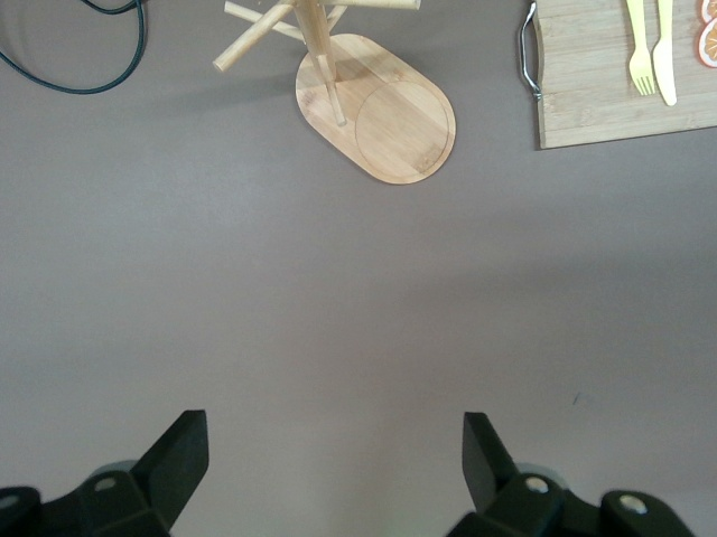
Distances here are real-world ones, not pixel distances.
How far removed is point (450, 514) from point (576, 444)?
216mm

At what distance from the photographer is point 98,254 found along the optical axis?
1.940 feet

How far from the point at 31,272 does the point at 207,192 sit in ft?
0.895

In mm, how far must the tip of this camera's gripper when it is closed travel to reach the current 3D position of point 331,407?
486

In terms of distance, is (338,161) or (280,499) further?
(280,499)

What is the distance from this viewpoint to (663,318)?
0.608 meters

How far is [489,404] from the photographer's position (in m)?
0.630

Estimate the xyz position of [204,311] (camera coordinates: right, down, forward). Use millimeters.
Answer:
(-220, 54, 605)

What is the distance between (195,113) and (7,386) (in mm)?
480

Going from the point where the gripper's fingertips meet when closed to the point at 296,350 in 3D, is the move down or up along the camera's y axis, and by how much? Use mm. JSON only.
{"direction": "down", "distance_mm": 48}

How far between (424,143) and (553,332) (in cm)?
32.0

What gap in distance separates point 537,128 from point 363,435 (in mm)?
491

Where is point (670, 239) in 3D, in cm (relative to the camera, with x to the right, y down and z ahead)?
(42.3, -4.6, 59.0)

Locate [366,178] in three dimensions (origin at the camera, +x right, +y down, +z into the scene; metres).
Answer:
(0.006, -0.126, 0.576)

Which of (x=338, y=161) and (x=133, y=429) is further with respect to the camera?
(x=133, y=429)

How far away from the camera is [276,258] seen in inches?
23.36

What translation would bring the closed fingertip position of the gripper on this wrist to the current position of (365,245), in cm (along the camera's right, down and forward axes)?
(1.5, -10.0, 42.6)

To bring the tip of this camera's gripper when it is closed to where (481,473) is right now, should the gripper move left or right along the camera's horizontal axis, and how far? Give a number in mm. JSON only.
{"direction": "right", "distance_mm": 45}

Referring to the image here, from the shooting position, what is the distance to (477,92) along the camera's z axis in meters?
0.557

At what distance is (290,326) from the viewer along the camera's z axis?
609mm

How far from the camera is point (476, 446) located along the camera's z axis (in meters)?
0.130

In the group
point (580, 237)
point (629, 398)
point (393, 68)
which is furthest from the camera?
point (629, 398)

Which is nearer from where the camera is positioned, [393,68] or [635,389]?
[393,68]

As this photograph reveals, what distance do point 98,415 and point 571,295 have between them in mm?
703

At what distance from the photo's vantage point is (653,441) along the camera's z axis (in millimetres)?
640

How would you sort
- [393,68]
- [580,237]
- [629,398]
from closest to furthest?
[393,68]
[580,237]
[629,398]

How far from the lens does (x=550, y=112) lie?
21.49 inches
